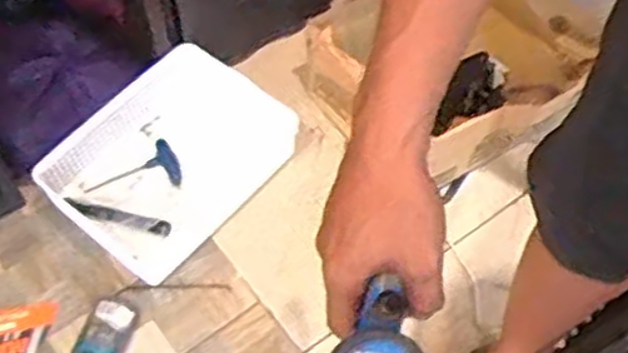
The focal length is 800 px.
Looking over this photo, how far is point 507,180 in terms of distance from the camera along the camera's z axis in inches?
48.44

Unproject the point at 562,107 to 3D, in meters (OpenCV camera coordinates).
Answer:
(0.365, -0.102, 1.201)

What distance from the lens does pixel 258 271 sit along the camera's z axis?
45.31 inches

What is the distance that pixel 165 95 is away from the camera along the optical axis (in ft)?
4.06

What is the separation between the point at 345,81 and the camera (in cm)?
126.3

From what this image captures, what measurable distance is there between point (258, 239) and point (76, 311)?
277 millimetres

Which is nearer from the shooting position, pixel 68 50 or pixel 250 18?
pixel 68 50

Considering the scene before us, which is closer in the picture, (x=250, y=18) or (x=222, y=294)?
(x=222, y=294)

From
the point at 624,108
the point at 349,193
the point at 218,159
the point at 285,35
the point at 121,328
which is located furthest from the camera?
the point at 285,35

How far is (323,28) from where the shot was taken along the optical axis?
48.78 inches

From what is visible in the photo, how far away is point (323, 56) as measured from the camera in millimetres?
1249

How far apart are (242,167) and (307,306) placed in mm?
240

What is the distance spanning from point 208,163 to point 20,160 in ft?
0.92

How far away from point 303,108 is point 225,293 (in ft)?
1.11

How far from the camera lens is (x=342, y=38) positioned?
1259mm

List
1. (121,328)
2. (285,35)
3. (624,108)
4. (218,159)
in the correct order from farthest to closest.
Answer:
1. (285,35)
2. (218,159)
3. (121,328)
4. (624,108)

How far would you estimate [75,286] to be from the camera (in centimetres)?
114.2

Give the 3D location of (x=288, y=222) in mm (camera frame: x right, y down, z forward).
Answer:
(-38, 68, 1194)

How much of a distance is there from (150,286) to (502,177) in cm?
55.0

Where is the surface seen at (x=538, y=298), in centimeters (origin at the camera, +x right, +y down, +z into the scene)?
(25.0, 13.6, 90.3)

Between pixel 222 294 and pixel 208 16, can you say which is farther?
pixel 208 16

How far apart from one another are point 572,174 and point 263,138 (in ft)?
2.21

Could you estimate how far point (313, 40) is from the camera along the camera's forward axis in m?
1.25
